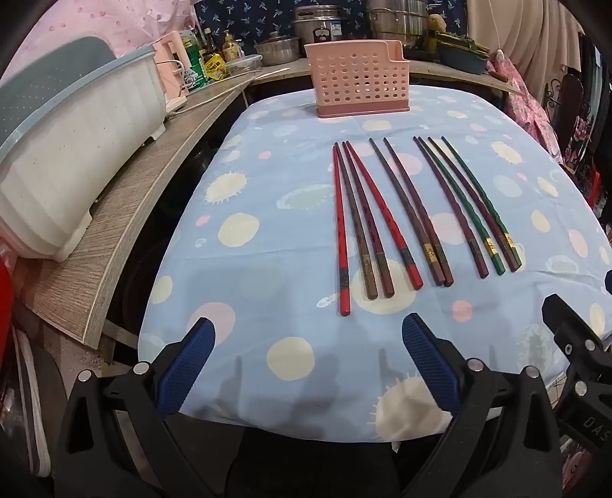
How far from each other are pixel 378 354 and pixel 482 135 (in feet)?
1.328

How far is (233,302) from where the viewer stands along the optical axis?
7.72 inches

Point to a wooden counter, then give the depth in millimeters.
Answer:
[126,214], 205 millimeters

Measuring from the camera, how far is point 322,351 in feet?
0.523

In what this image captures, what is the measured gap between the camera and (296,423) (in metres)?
0.132

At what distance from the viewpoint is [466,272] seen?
172 mm

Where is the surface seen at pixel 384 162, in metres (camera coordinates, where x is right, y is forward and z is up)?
(0.098, 0.273, 0.109)

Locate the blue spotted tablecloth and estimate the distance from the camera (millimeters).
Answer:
(267, 268), 212 millimeters

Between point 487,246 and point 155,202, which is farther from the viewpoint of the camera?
point 155,202

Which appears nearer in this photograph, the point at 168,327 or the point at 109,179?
the point at 168,327

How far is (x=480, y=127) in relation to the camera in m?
0.312

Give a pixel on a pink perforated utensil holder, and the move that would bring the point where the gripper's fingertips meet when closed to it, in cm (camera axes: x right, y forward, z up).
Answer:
(359, 78), offset (9.2, 19.2, 32.9)

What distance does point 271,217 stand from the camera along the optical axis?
9.82 inches

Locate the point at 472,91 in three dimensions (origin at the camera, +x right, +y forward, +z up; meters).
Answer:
(0.662, 0.605, 0.627)

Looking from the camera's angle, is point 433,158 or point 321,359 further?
point 433,158

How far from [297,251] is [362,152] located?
176 millimetres

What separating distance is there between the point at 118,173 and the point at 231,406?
15.57 inches

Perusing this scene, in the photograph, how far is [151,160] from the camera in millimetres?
280

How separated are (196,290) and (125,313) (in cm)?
40.6

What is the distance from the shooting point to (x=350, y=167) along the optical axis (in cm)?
27.9
